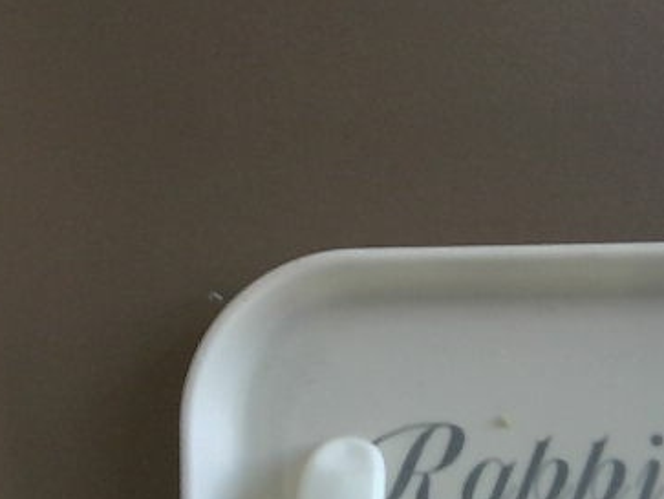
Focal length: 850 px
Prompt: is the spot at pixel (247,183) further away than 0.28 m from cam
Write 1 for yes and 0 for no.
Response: 0

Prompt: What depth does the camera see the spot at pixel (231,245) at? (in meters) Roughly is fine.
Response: The spot at pixel (231,245) sits about 0.19 m away.

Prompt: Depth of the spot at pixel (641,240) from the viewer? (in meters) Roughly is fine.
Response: About 0.17 m from the camera.

